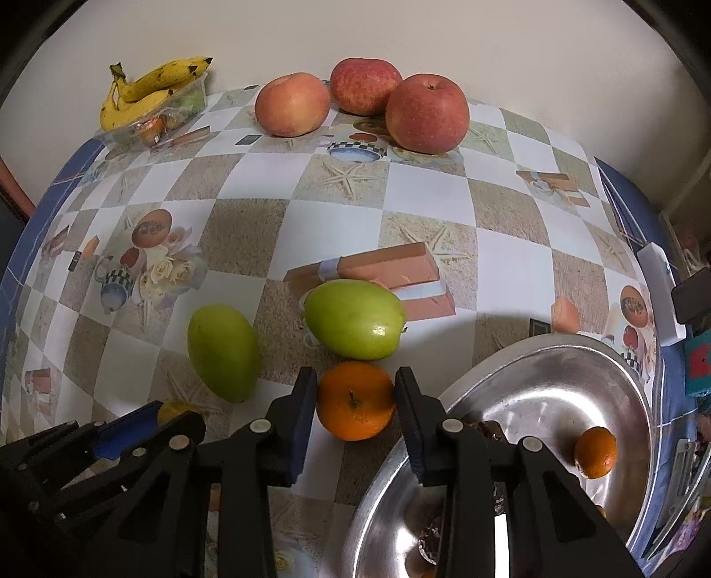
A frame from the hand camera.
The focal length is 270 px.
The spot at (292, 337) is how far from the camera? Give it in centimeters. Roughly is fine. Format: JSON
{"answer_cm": 16}
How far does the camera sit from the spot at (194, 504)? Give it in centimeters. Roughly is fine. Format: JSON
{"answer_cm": 5}
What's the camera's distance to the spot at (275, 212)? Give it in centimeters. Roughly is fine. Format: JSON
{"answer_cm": 19}
